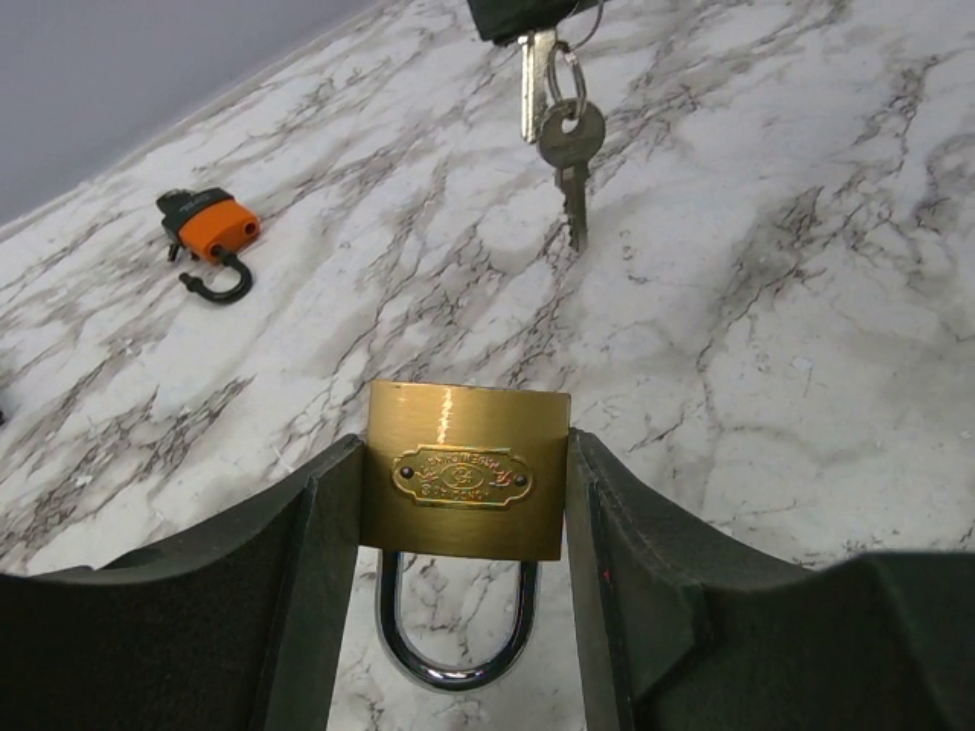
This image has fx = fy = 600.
**Question:** If a horizontal line sweeps up the photo from its bottom edge, which would it touch first, the brass padlock at (465, 463) or the key at (567, 151)?
A. the key B. the brass padlock
**Answer:** B

**Question:** With y measured downward from the top of the image, whose center has the lower y number, the brass padlock at (465, 463) or the key at (567, 151)?
A. the key B. the brass padlock
**Answer:** A

